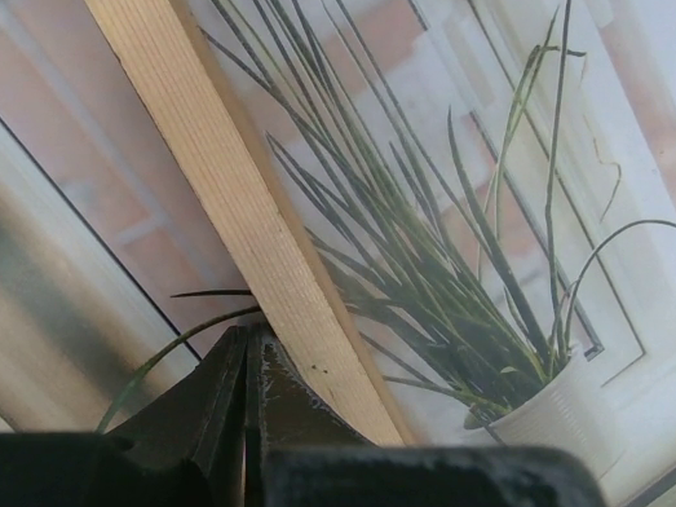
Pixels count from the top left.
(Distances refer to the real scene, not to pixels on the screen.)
Please give distance of point column 363, row 320 from point column 295, row 420. They're about 7.9 cm apart.
does point column 295, row 420 exceed 20 cm in distance from the camera
(Y/N) N
dist point column 85, row 426 to point column 203, row 291? ~4.9 cm
How far off is point column 85, row 426 from whoever took this picture? It's roughly 14.6 cm from the lens.
Camera distance of point column 215, row 383? Point column 215, row 383 sits about 9.8 cm away.
What's the z-distance of point column 29, row 276 from the camera? Looks like 13.2 cm.
Taking depth into account, what's the distance between point column 215, row 383 and point column 29, row 276? 6.8 cm or so.
am i right that point column 203, row 291 is further from camera than point column 587, row 450
(Y/N) N
